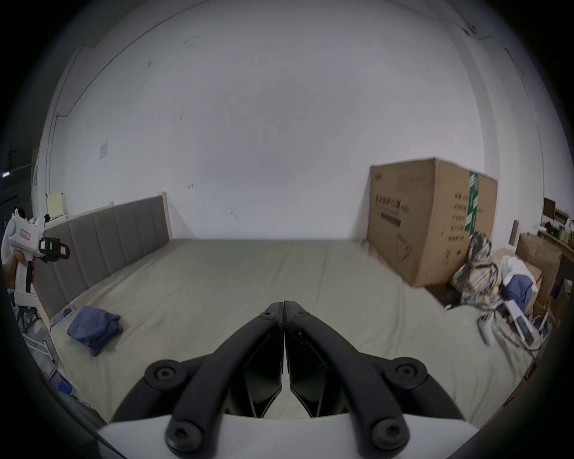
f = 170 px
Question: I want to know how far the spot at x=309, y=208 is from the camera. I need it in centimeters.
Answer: 109.4 cm

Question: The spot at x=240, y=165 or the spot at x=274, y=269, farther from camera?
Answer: The spot at x=240, y=165

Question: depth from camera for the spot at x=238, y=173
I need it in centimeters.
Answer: 105.8 cm

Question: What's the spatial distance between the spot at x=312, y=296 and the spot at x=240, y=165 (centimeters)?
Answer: 91.1 cm

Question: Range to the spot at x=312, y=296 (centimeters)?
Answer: 55.9 cm

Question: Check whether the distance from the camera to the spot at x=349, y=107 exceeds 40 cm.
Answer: Yes

